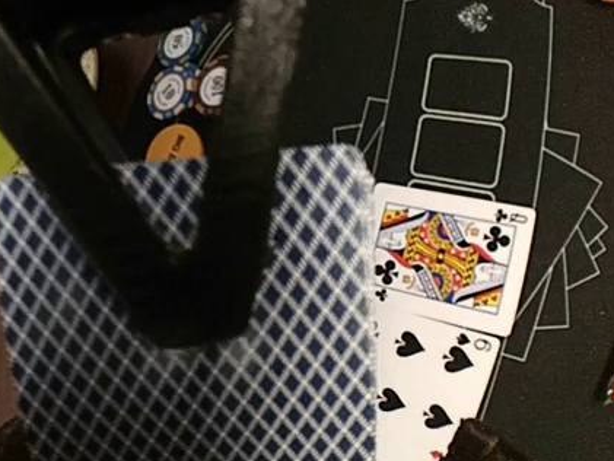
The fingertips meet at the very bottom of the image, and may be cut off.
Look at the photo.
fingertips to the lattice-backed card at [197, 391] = 3.0 cm.
